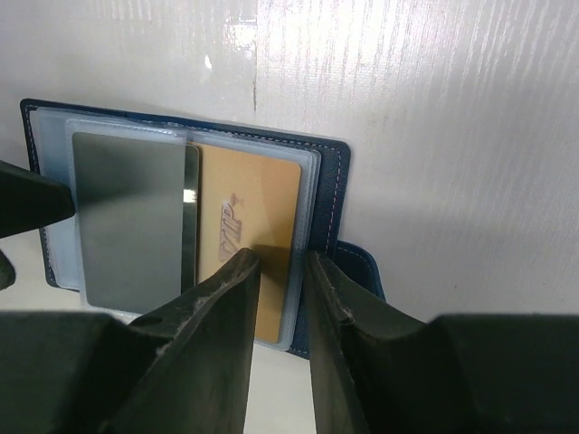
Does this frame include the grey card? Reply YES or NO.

YES.

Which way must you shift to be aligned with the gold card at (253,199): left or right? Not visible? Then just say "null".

left

